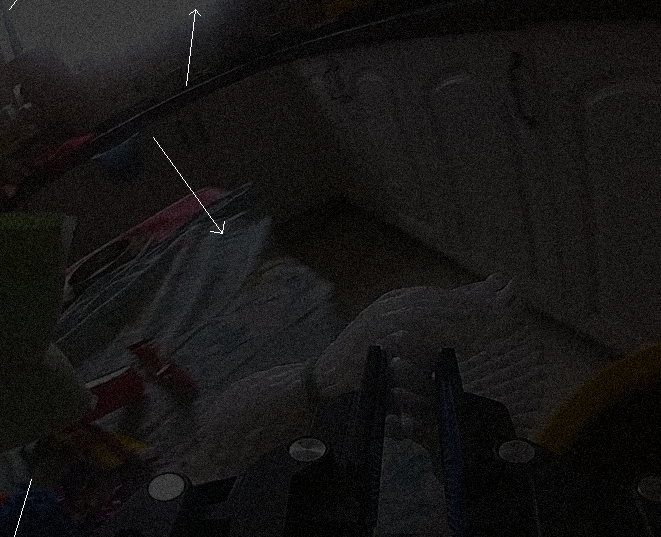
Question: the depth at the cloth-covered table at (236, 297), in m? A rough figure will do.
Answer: 0.44 m.

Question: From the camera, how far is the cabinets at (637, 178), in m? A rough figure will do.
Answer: 0.51 m.

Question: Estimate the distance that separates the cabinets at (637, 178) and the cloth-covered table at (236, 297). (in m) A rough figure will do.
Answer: 0.53 m.

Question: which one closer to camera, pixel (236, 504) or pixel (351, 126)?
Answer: Pixel (236, 504).

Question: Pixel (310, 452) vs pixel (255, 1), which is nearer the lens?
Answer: Pixel (310, 452).

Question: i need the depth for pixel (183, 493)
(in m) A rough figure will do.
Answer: 0.07 m.

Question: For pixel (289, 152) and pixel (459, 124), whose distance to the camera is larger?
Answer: Pixel (289, 152).

